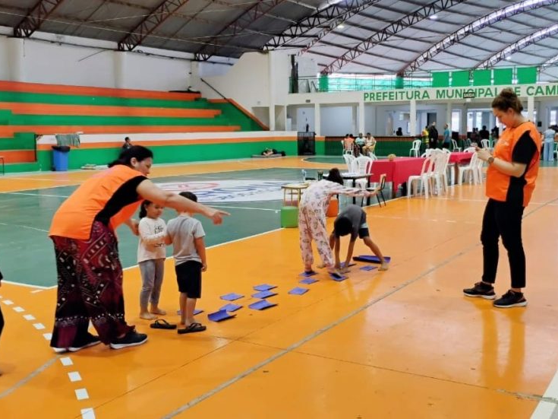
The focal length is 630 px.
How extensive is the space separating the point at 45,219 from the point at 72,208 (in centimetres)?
799

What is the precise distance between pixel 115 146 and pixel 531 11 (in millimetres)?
30528

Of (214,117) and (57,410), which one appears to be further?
(214,117)

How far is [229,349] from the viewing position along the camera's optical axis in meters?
4.82

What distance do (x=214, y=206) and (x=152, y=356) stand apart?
916 cm

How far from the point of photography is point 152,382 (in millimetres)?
4206

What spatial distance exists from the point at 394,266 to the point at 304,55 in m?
38.2

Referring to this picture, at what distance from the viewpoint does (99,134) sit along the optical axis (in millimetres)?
28574

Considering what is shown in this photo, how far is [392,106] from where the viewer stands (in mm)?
44152

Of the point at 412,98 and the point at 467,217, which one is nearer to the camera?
the point at 467,217

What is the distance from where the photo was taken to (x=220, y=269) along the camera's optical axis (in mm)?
7619

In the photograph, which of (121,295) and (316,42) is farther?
(316,42)

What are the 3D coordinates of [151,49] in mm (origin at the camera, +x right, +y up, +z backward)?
(-7521, 9448, -37130)

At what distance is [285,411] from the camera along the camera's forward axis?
12.1 feet

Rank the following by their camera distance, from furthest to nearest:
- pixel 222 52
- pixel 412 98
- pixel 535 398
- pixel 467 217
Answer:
pixel 222 52 > pixel 412 98 > pixel 467 217 > pixel 535 398

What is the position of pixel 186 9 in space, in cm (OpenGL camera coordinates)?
(-483, 1042, -3285)

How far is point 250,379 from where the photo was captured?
4206 mm

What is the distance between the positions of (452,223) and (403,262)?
10.9 feet

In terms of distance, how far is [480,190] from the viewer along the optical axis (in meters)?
16.4

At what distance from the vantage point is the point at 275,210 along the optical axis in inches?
511

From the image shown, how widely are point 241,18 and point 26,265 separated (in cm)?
3096

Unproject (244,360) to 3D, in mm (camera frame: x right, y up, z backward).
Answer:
(-248, -1098, -4566)

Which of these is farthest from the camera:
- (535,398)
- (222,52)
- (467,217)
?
(222,52)
